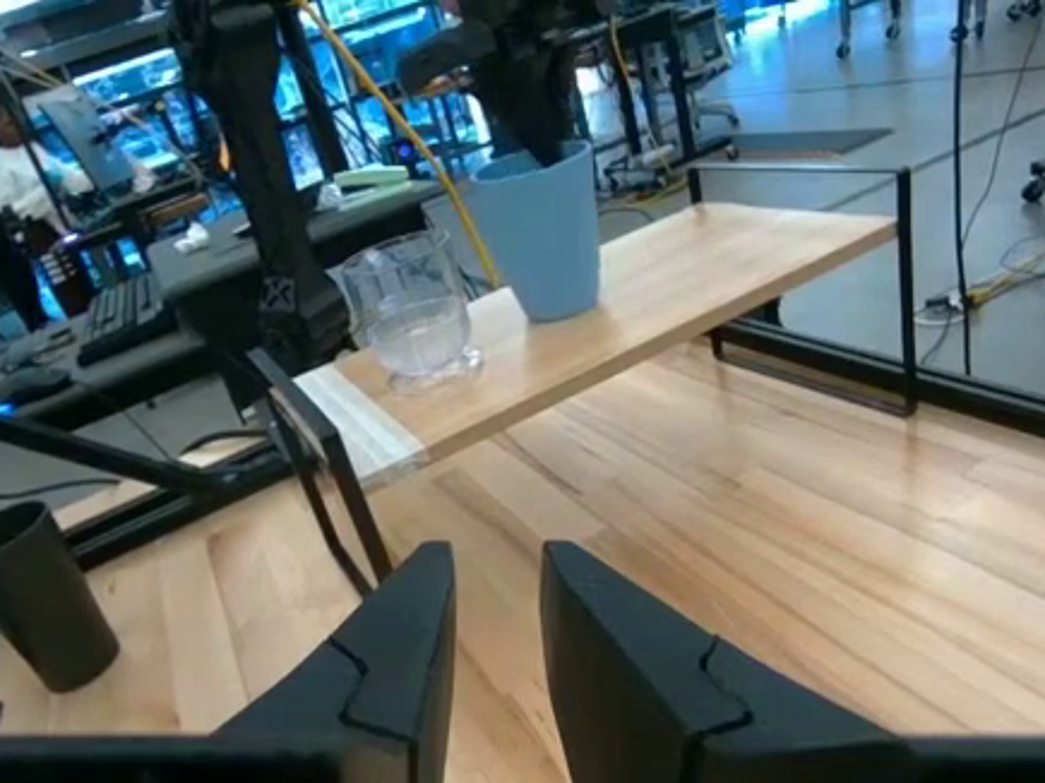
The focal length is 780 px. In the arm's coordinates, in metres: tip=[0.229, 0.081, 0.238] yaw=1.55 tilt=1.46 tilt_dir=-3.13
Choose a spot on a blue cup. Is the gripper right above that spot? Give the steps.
Blue cup: at (527, 200)
Where the gripper would land: below the image
Offset right in the image: about 0.037 m
Offset up in the image: about 0.404 m
Image right, in the arm's axes = (cos(yaw), sin(yaw)) = (cos(1.55), sin(1.55)) = (0.021, 1.000)
Image up, in the arm's axes = (-sin(yaw), cos(yaw)) = (-1.000, 0.021)
Move = offset right * image right + offset up * image up = 0.037 * (0.021, 1.000) + 0.404 * (-1.000, 0.021) = (-0.403, 0.045) m
New position = tip + move = (0.229, 0.081) + (-0.403, 0.045) = (-0.174, 0.126) m
Length of the move = sqrt((-0.403)^2 + 0.045^2) = 0.406 m
Lined up (within 0.02 m)? 0.406 >= 0.02, so no
